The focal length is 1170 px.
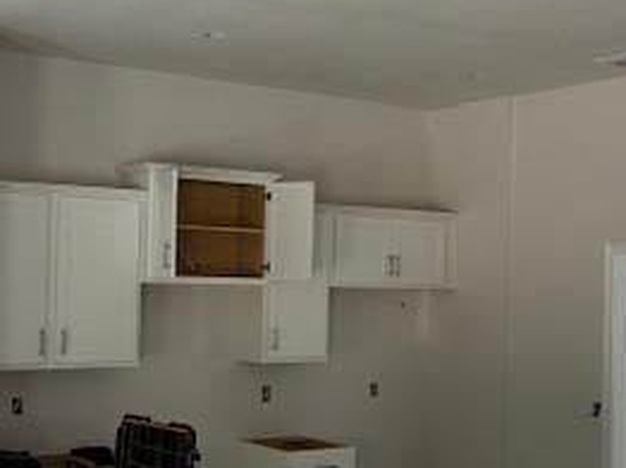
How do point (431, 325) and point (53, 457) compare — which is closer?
point (53, 457)

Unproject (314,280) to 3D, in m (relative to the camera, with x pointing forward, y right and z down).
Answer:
(6.65, 0.01, 0.27)

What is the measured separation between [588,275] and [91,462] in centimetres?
278

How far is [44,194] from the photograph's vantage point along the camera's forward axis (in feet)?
18.6

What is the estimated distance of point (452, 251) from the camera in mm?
7187

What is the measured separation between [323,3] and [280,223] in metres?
1.91

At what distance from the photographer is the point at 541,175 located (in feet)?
21.7

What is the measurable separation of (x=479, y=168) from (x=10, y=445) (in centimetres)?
314

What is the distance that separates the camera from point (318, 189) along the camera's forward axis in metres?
7.00

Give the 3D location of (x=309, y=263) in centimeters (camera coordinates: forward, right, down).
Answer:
(645, -2, 17)

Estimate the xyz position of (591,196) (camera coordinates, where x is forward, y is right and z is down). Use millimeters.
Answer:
(6302, 1507, -199)

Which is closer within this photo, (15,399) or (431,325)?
(15,399)

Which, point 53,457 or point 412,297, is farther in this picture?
point 412,297

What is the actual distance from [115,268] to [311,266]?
118 cm

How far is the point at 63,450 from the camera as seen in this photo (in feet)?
19.8

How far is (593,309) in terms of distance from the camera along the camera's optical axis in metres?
6.25

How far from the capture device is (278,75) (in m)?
6.36

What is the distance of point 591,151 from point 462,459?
2052mm

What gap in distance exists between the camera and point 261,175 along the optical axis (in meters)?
6.31

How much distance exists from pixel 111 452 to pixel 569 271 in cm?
265

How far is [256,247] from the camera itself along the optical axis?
21.0 ft
